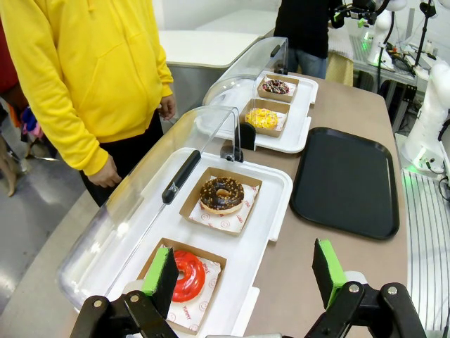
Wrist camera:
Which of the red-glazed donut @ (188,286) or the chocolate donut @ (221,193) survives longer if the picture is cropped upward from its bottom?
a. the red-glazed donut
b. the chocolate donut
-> b
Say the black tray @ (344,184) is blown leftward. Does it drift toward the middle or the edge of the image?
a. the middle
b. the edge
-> a
